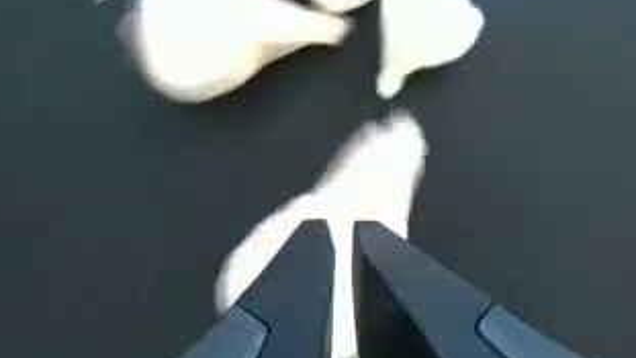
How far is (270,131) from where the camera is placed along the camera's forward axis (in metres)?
0.245

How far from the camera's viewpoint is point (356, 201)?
23.8cm

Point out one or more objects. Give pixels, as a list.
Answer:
- thin white strip (336, 316)

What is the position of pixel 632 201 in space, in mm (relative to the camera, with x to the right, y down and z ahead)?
(109, 8, 234)

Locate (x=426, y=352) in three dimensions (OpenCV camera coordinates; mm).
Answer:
(11, 18, 69)

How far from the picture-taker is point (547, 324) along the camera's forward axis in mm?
231

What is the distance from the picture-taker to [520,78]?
24.2cm

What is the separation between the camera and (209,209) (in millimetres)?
242

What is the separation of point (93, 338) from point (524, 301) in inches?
6.00

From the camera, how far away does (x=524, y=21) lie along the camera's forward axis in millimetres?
244

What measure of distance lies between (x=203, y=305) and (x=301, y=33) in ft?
0.333

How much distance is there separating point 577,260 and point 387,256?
0.164 meters

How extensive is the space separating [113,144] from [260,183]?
5.8cm

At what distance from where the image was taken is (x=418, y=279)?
83 millimetres

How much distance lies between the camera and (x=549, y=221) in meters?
0.235
